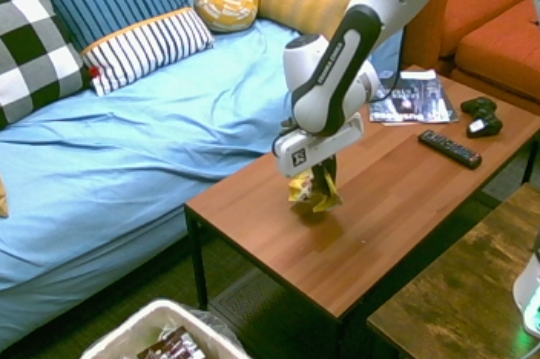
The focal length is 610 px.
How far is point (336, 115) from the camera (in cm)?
98.9
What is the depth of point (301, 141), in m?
1.159
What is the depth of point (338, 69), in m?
0.947
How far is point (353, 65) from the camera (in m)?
0.930
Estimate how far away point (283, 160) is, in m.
1.152
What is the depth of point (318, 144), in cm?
118.8
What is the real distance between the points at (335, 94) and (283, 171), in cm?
25.5
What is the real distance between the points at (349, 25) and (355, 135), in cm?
36.9
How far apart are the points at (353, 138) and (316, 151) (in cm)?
9.2
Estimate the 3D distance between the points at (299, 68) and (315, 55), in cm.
3.5
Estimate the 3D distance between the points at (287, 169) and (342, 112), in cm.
22.0
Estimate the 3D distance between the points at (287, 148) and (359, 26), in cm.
32.8
